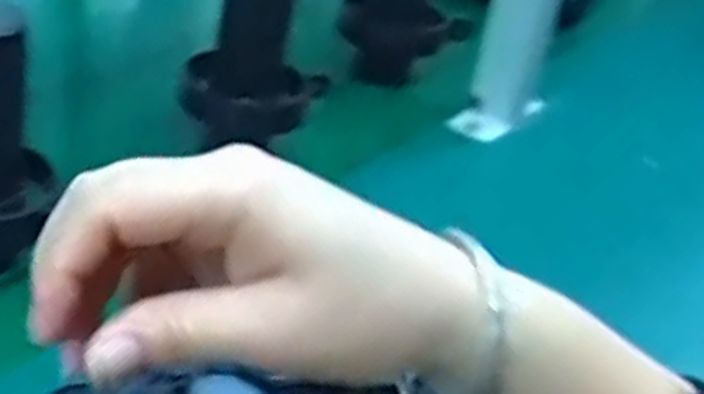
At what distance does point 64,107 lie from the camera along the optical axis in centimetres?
128.7

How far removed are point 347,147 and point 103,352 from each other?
79.2 cm

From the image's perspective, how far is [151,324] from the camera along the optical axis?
0.279m

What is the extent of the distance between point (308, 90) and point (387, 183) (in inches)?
10.58

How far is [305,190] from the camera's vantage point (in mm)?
293

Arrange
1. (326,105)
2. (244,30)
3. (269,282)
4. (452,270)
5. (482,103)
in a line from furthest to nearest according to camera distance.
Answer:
(326,105)
(482,103)
(244,30)
(452,270)
(269,282)

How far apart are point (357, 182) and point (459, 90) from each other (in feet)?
0.530

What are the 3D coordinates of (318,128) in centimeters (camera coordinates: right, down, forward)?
(-3.4, -6.7, 103.9)

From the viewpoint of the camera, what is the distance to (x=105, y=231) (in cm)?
27.4

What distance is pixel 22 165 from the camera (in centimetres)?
63.6

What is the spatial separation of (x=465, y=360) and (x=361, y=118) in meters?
0.737

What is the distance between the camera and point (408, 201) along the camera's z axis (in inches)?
43.85

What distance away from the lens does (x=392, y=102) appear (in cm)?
101.5

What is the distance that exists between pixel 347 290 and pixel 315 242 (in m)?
0.016

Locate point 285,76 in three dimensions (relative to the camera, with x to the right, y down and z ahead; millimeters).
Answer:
(-50, -90, 786)

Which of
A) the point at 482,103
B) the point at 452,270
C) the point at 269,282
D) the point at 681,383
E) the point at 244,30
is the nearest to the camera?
the point at 269,282

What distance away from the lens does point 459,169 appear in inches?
42.48

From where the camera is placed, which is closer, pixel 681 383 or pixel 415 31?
pixel 681 383

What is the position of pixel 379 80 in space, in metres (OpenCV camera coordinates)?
(0.024, -0.108, 0.996)

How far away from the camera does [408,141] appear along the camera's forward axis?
1047 millimetres

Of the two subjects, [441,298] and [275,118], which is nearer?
[441,298]

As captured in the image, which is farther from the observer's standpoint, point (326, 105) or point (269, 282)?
point (326, 105)

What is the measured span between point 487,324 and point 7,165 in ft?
1.357
